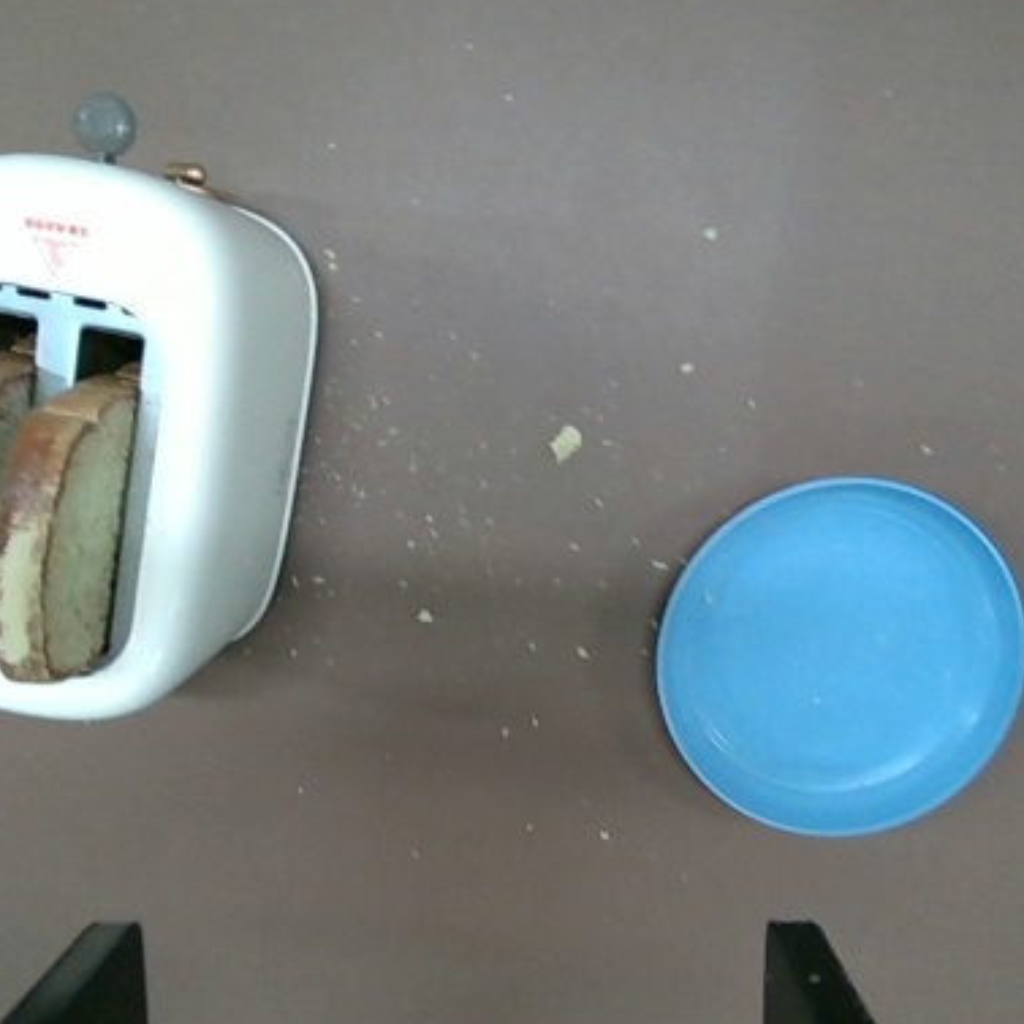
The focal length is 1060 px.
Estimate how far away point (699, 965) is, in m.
0.624
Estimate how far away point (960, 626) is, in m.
0.576
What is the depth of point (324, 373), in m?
0.562
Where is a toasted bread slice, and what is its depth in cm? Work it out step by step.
Pixel: (66, 479)
Edge pixels: (40, 680), (76, 383)
Size in pixels = √((76 - 40)² + (680 - 383)²) = 299 px
Real size ≈ 10.6 cm
Distance from the camera = focal length × real size / size in pixels = 1060 × 10.6 / 299 = 37.6 cm
